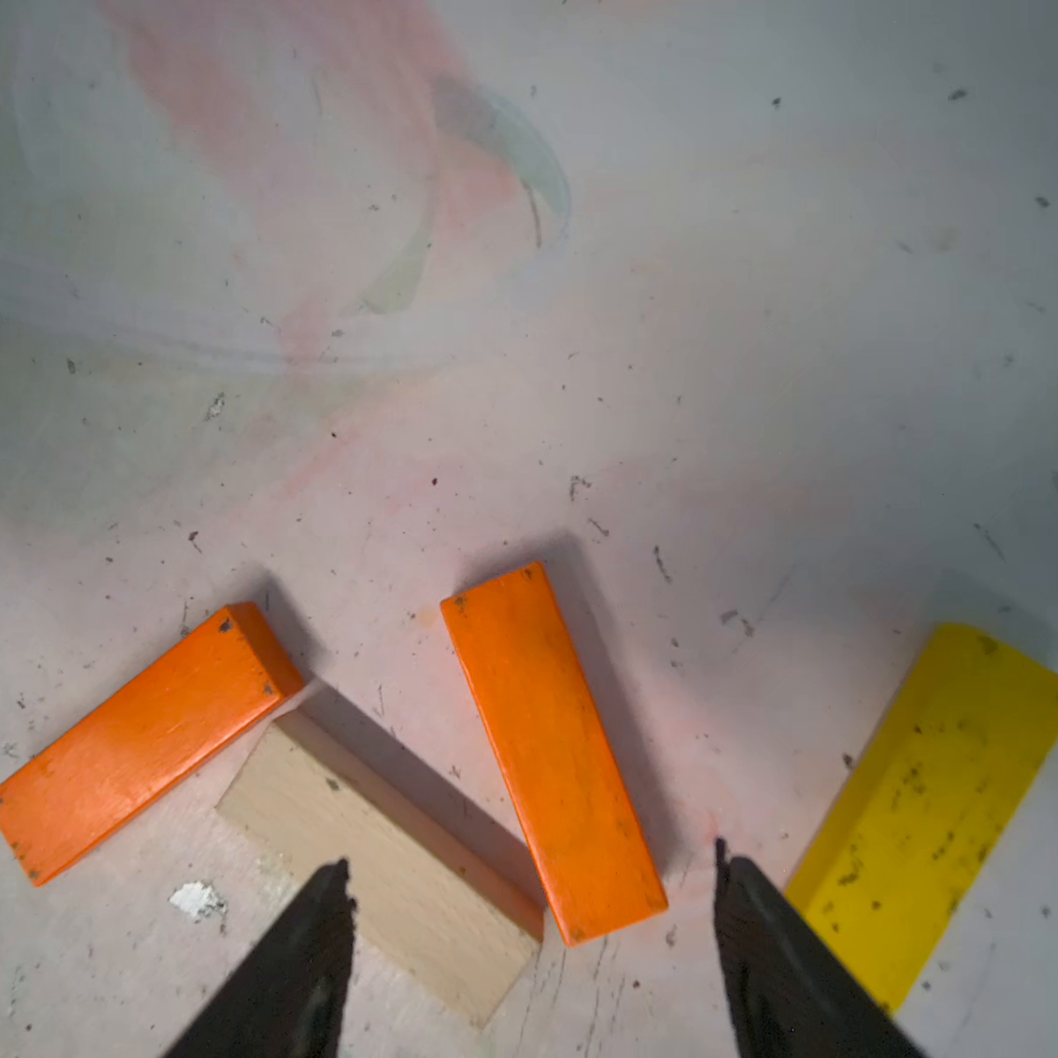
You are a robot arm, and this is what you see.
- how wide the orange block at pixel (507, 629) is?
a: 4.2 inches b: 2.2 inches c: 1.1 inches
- c
